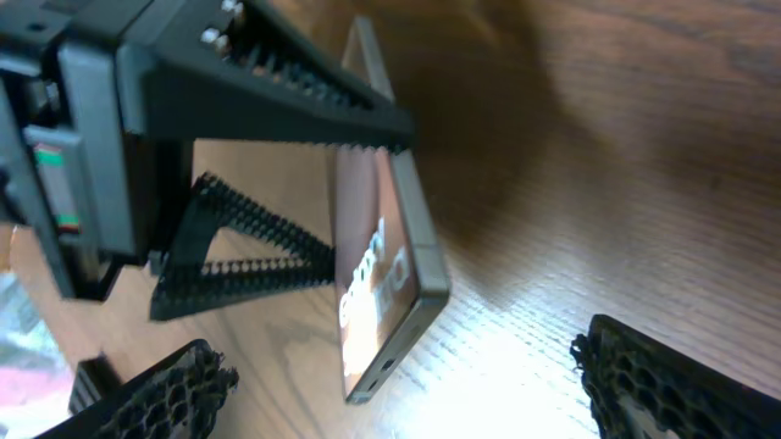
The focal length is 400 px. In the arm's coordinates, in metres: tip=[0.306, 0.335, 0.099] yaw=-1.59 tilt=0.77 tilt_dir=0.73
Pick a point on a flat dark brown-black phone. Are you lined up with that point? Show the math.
Flat dark brown-black phone: at (385, 268)
Where the gripper would land if lowered straight down: (418, 351)
Offset right in the image: about -0.011 m
Offset up in the image: about 0.023 m
Image right, in the arm's axes = (cos(yaw), sin(yaw)) = (cos(-1.59), sin(-1.59)) = (-0.019, -1.000)
Image up, in the arm's axes = (-sin(yaw), cos(yaw)) = (1.000, -0.019)
Move = offset right * image right + offset up * image up = -0.011 * (-0.019, -1.000) + 0.023 * (1.000, -0.019) = (0.023, 0.011) m
Goal = tip + move = (0.306, 0.335) + (0.023, 0.011) = (0.329, 0.346) m
Length of the move = sqrt(0.023^2 + 0.011^2) = 0.025 m
Lined up (within 0.02 m)? 0.025 >= 0.02, so no
